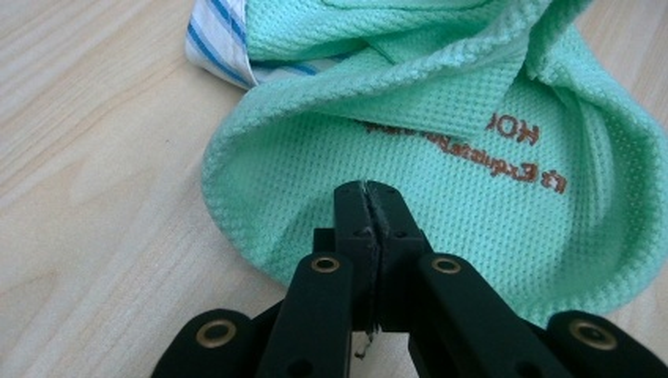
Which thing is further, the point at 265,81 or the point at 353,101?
the point at 265,81

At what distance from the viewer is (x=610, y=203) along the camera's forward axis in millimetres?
119

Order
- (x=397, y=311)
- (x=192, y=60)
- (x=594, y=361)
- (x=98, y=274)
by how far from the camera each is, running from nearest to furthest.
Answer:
(x=594, y=361) → (x=397, y=311) → (x=98, y=274) → (x=192, y=60)

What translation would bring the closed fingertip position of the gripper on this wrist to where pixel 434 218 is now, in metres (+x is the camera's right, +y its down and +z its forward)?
(0.025, 0.002, 0.004)

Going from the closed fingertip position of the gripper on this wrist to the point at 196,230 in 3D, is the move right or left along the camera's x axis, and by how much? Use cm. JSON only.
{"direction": "left", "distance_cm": 5.4}

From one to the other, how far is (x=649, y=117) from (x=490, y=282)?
0.08 meters

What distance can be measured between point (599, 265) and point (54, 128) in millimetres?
192

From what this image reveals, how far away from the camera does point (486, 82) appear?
98 millimetres

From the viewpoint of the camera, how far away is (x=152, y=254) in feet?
0.35

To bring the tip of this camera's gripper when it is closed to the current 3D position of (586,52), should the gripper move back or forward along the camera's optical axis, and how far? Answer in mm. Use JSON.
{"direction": "forward", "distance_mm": 24}

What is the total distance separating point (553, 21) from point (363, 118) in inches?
2.72

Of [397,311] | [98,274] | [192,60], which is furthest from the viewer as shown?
[192,60]

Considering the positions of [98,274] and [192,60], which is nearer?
[98,274]

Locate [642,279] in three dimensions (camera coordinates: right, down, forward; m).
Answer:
(0.097, 0.029, 0.107)

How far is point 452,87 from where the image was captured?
0.322 ft

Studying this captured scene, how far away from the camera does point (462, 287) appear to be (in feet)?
0.21

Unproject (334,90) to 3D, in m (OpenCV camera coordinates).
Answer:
(0.000, -0.024, 0.083)

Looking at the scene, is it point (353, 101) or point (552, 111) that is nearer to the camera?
point (353, 101)

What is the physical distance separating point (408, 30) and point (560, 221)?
0.282 feet

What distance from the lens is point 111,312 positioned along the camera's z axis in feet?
0.33

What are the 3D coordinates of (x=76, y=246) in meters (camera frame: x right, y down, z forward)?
(-0.081, 0.018, 0.106)

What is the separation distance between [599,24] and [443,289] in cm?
16.1

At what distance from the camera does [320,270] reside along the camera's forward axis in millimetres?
69

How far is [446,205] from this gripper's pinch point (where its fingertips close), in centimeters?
3.0

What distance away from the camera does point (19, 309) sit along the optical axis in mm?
100

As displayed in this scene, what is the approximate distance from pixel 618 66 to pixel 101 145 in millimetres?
207

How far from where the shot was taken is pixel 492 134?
129 mm
